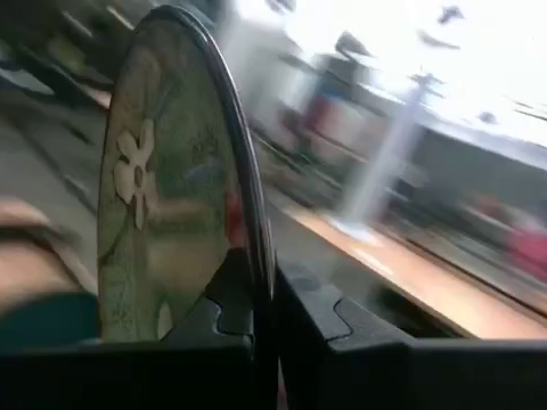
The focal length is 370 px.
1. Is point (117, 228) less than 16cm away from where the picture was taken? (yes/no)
no
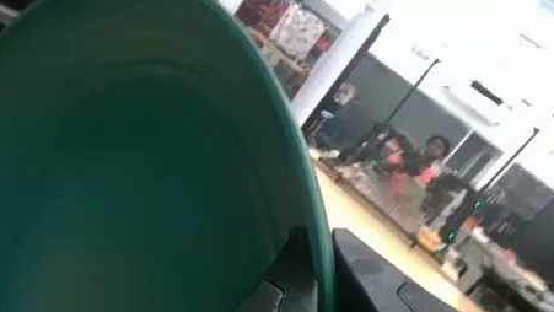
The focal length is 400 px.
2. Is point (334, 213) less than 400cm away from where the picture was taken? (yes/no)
yes
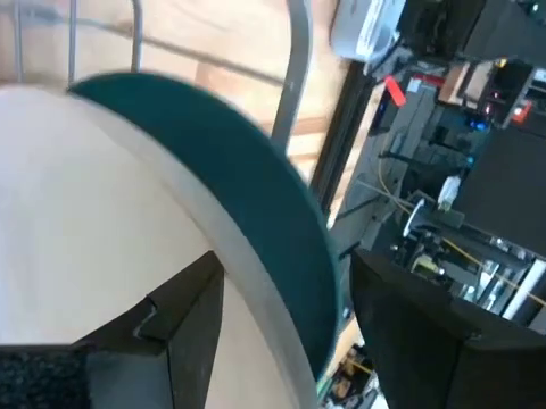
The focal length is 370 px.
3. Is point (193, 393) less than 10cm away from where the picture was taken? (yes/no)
yes
